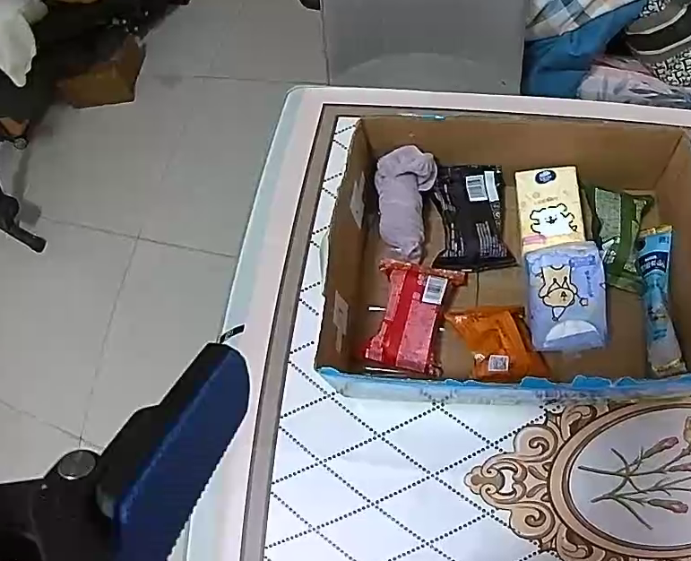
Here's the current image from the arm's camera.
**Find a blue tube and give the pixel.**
(660,304)

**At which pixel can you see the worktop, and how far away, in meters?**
(431,546), 0.435 metres

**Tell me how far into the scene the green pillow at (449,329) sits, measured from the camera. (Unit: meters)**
not visible

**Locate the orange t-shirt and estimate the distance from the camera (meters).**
no orange t-shirt in this image

